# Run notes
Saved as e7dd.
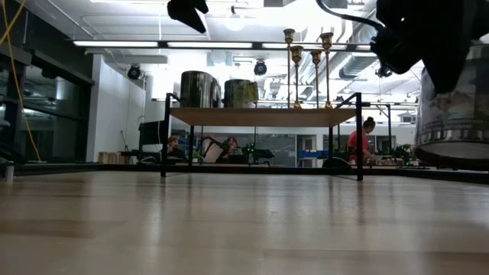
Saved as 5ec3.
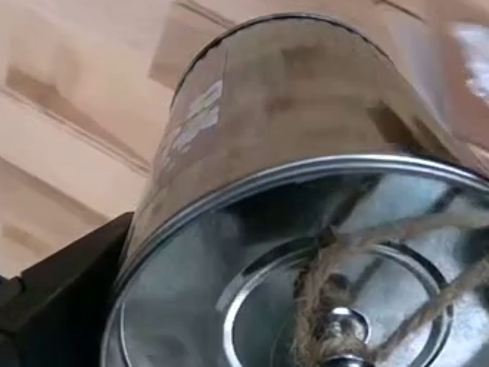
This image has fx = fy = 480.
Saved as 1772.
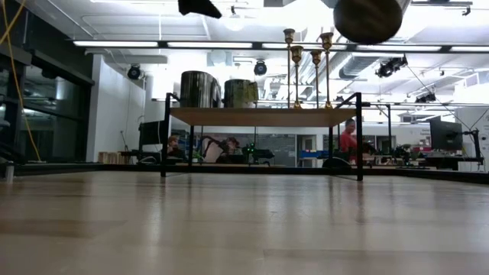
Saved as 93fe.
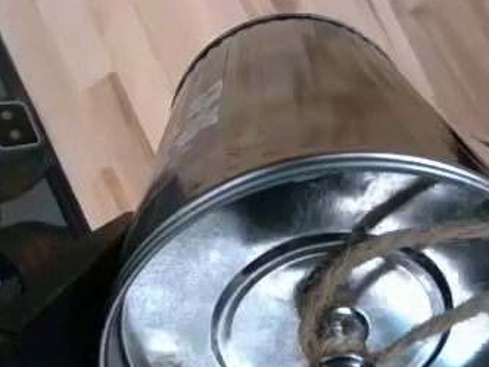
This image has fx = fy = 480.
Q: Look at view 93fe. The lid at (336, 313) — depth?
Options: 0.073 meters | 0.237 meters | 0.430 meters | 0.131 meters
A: 0.073 meters
